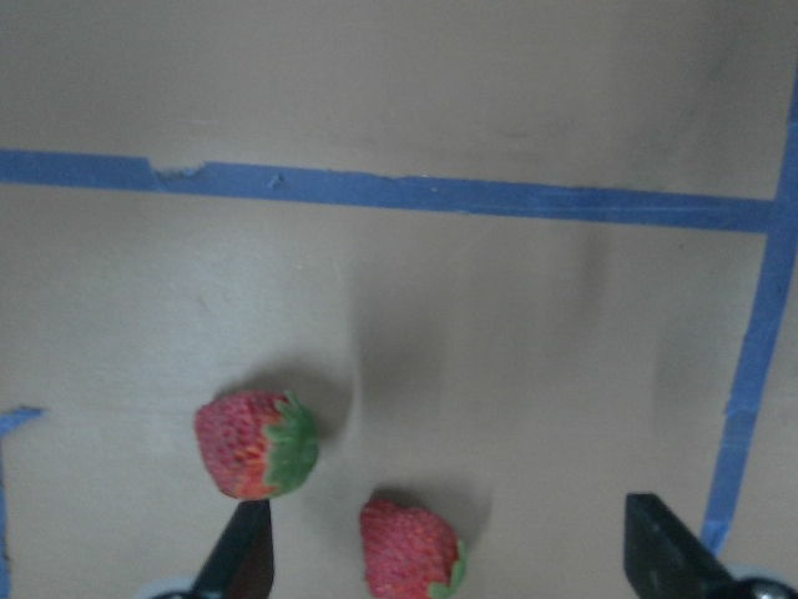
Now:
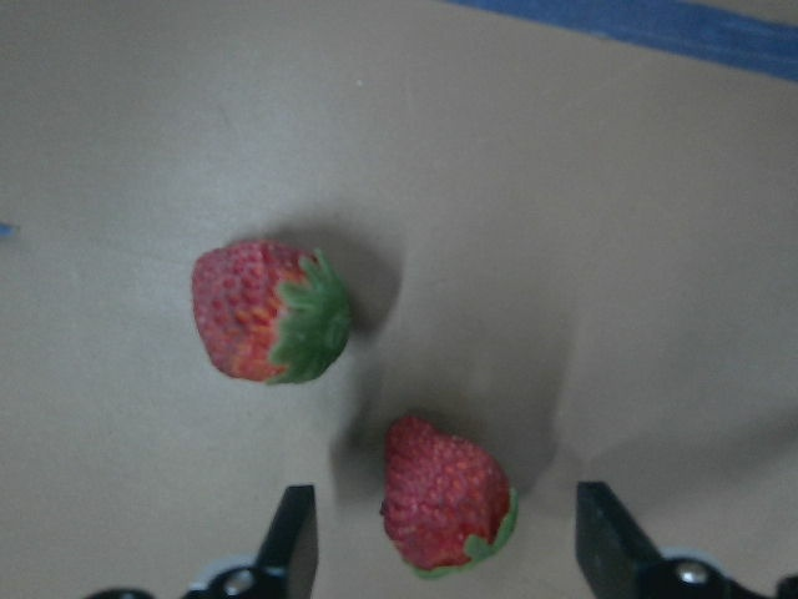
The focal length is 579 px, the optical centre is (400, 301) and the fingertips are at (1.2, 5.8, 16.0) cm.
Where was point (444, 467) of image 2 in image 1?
[406, 535]
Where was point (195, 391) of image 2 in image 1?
[204, 510]
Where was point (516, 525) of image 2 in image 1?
[467, 568]
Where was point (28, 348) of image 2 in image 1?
[64, 500]
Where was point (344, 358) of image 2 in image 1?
[318, 464]
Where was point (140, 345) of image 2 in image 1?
[155, 482]
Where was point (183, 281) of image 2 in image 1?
[185, 428]
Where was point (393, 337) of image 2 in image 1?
[352, 439]
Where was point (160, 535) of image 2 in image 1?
out of view
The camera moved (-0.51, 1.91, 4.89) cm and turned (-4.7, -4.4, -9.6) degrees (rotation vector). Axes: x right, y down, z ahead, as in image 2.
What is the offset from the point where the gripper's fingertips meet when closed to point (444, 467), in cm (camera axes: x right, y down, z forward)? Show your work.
In image 1: (406, 535)
Lens distortion: small
Corrected for the turn = (406, 535) rotated by (4.7, 4.4, 9.6) degrees = (415, 483)
Disparity in x = 415 − 444 = -29 px
Pixels from centre = 415 − 400 = 15 px
Depth = (focal length × move right − pixels from centre × move ahead) ÷ disparity = (579 × (-0.51) − 15 × 4.89) ÷ (-29) = (-295.29 − 73.35) ÷ (-29) = -368.64 ÷ (-29) = 12.7 cm
Right of the camera = (x − centre x) × depth ÷ focal length = (444 − 400) × 12.7 ÷ 579 = 1.0 cm
Down from the camera = (y − centre y) × depth ÷ focal length = (467 − 301) × 12.7 ÷ 579 = 3.6 cm
From the fingertips = (right, down, depth) − fingertips = (1.0, 3.6, 12.7) − (1.2, 5.8, 16.0) = (-0.2, -2.2, -3.3) cm
Between the fingers? no
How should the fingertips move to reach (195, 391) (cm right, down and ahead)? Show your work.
In image 1: (204, 510)
Lens distortion: small
Corrected for the turn = (204, 510) rotated by (4.7, 4.4, 9.6) degrees = (230, 424)
Disparity in x = 230 − 195 = 35 px
Pixels from centre = 230 − 400 = -170 px
Depth = (focal length × move right − pixels from centre × move ahead) ÷ disparity = (579 × (-0.51) − (-170) × 4.89) ÷ 35 = (-295.29 − (-831.3)) ÷ 35 = 536.01 ÷ 35 = 15.3 cm
Right of the camera = (x − centre x) × depth ÷ focal length = (195 − 400) × 15.3 ÷ 579 = -5.4 cm
Down from the camera = (y − centre y) × depth ÷ focal length = (391 − 301) × 15.3 ÷ 579 = 2.4 cm
From the fingertips = (right, down, depth) − fingertips = (-5.4, 2.4, 15.3) − (1.2, 5.8, 16.0) = (-6.6, -3.4, -0.7) cm
Between the fingers? no
